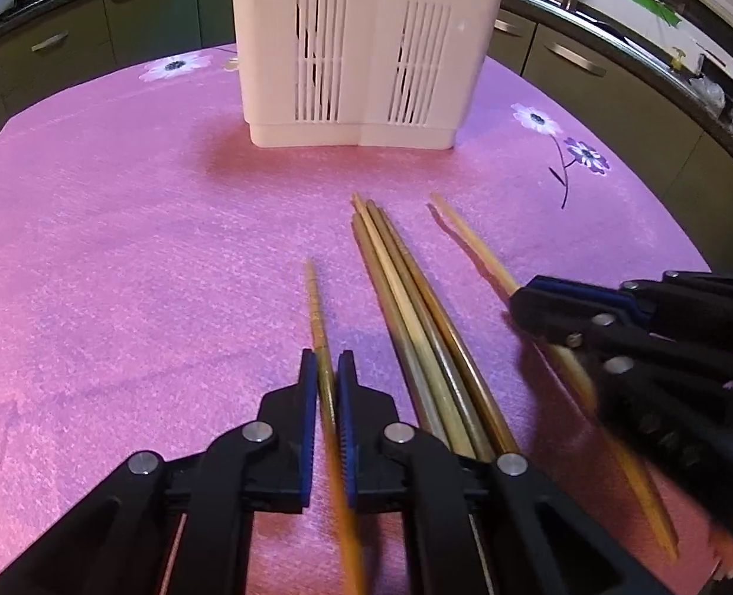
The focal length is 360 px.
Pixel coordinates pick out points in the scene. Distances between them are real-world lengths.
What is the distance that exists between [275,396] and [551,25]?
2.646ft

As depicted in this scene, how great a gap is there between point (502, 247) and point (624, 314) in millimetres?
83

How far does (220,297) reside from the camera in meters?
0.14

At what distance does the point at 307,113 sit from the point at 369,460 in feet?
0.58

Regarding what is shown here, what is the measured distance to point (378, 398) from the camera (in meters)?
0.10

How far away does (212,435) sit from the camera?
0.11 metres

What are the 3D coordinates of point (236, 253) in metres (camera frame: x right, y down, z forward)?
(-0.058, -0.019, 0.154)

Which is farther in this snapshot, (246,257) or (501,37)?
(501,37)

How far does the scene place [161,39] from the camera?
1.00 m

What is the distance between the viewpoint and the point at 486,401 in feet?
0.41

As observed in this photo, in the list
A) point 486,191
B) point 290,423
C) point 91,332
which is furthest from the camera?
point 486,191

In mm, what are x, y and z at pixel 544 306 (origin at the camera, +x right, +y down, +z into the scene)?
(71, 4, 133)

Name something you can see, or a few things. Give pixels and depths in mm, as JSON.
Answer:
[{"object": "white slotted utensil holder", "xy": [360, 22], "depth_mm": 140}, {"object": "pink tablecloth", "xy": [123, 252], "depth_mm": 145}, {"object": "single chopstick", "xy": [316, 305], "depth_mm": 144}]

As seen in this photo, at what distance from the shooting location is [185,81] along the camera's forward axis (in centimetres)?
24.7

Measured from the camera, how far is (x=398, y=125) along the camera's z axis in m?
0.20

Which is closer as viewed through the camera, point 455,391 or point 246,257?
point 455,391

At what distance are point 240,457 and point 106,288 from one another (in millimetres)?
116

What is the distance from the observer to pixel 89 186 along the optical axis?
0.17 meters
